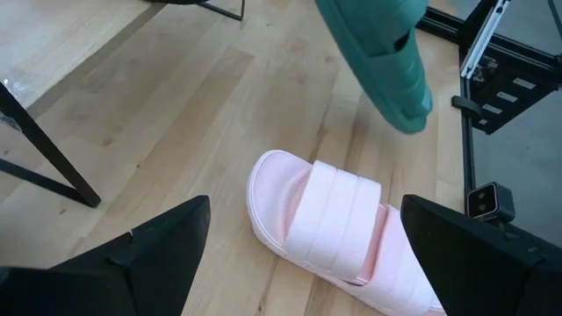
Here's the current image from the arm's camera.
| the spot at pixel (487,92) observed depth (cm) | 68.1 |
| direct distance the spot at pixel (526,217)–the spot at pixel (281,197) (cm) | 182.4 |
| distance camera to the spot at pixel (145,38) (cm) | 44.7 |
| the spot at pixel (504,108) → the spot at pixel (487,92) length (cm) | 6.3 |
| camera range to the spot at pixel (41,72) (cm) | 19.9 |
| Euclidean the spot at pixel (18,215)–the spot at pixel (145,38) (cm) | 30.2 |
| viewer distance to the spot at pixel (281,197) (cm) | 29.0 |
